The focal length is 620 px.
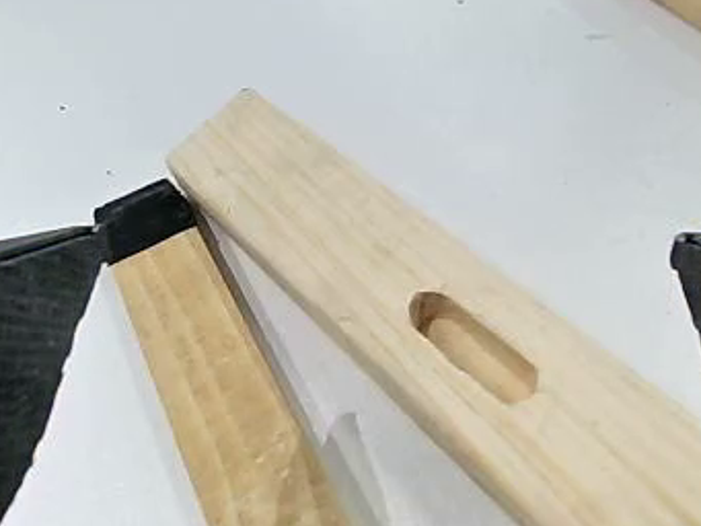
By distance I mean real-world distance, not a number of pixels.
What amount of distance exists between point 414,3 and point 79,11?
146 mm

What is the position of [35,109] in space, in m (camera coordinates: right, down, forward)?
(-0.116, -0.058, 0.240)

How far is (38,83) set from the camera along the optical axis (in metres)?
0.249

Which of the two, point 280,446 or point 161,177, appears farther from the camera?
point 161,177

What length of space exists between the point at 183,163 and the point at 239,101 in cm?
2.7

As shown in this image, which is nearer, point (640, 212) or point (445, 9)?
point (640, 212)

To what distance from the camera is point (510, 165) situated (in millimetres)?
183

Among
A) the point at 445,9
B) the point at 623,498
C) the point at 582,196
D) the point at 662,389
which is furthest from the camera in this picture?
the point at 445,9

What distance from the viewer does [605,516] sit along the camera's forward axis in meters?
0.111

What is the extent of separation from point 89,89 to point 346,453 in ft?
0.574

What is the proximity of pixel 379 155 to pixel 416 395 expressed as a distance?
90 mm

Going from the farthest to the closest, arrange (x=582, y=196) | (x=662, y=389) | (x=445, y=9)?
(x=445, y=9) → (x=582, y=196) → (x=662, y=389)

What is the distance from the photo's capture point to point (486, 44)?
0.710 ft

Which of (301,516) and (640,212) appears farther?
(640,212)

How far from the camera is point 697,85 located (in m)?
0.187

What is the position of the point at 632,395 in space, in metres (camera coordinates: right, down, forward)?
(0.057, 0.027, 0.123)

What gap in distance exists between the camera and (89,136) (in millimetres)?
226

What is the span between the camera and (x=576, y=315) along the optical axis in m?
0.153

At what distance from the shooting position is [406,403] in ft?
0.455

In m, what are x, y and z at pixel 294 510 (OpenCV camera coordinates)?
(-0.011, 0.050, 0.131)

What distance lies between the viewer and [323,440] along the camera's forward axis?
0.150 meters

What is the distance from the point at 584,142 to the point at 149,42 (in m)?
0.175

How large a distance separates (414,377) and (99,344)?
9.2 cm
